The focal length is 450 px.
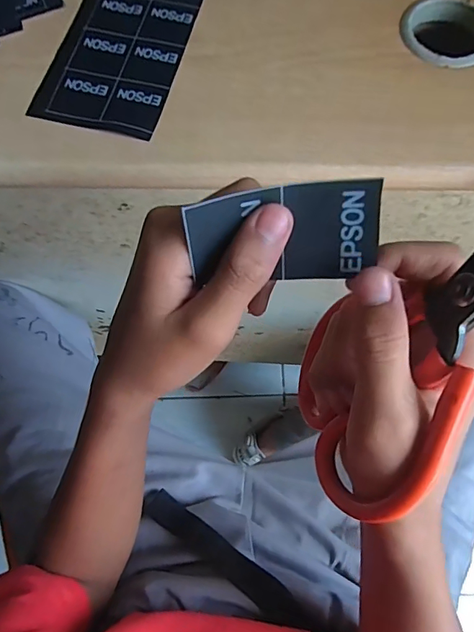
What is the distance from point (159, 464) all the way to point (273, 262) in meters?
0.337

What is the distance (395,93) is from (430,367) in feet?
0.778

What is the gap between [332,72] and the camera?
33.9cm

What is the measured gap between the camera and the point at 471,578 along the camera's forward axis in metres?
0.894

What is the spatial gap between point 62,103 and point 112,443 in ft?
0.791

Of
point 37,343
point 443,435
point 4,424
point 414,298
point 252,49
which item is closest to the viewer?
point 443,435

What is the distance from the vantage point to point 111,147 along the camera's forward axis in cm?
31.8

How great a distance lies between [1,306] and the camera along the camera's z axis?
0.500 metres

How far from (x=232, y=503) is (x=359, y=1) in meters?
0.442

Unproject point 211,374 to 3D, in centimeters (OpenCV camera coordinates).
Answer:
(-5.7, 13.2, 99.3)

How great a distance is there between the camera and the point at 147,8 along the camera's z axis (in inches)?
14.14

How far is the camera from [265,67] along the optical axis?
0.337 m

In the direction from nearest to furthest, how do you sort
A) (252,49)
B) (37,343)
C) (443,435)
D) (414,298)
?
1. (443,435)
2. (414,298)
3. (252,49)
4. (37,343)

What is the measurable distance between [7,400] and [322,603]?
1.153ft

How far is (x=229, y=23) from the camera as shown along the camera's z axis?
35.1 cm

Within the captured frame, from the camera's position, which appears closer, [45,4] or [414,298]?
[414,298]

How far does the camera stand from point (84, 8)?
0.360 m

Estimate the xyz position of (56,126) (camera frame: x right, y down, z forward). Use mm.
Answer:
(-126, -131, 319)

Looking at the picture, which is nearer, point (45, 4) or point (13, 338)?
point (45, 4)

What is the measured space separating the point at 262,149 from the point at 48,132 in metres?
0.149

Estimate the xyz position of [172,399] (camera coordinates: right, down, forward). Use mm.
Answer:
(-142, 183, 973)

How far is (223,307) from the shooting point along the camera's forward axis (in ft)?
0.612

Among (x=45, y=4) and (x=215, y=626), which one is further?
(x=45, y=4)
